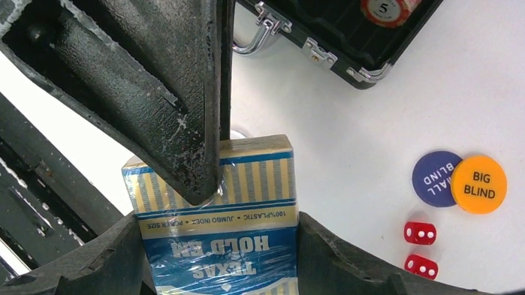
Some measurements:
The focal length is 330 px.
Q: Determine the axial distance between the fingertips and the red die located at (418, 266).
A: 2.6 cm.
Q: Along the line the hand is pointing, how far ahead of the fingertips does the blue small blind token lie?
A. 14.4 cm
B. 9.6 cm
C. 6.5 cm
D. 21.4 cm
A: B
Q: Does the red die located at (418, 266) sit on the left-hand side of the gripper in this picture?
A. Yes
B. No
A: B
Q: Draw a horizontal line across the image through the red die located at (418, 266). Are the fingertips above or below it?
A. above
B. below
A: A
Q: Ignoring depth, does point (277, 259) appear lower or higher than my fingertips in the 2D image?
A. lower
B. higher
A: A
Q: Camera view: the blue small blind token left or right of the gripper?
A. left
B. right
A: B
